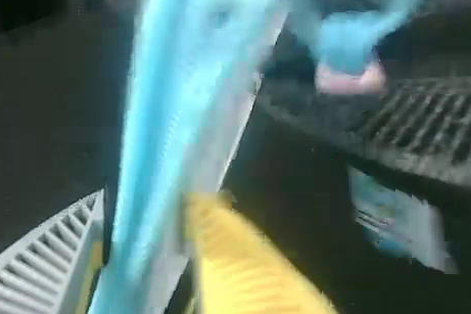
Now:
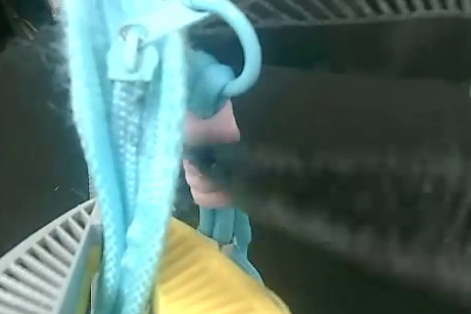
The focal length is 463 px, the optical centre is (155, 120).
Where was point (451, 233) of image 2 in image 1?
on the gripper
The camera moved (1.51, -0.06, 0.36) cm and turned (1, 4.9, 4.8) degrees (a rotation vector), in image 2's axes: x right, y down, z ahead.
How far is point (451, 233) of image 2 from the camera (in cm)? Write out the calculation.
Match in image 1: it moves with the camera, so can't triangulate
Estimated depth ≈ 6.8 cm
